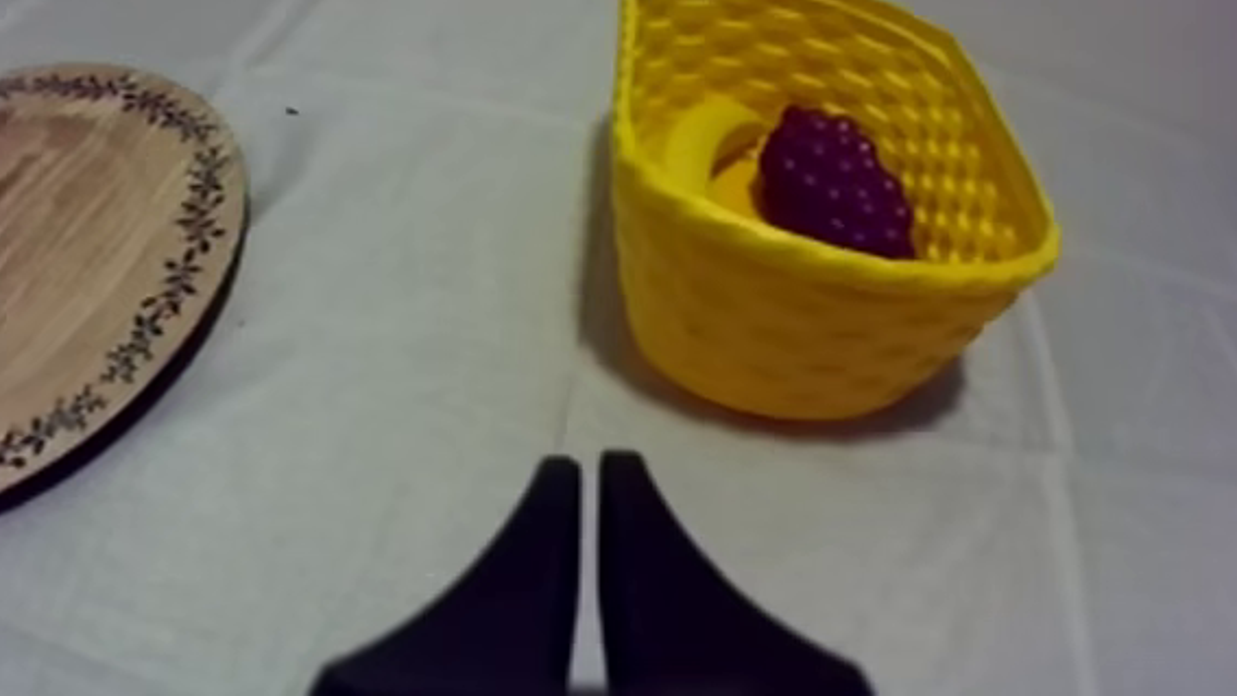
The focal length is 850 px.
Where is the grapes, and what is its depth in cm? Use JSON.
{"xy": [832, 177], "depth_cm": 38.8}
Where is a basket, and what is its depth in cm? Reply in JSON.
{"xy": [808, 315], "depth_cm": 27.5}
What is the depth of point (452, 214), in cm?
39.0
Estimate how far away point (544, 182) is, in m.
0.417
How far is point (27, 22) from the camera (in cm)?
45.4
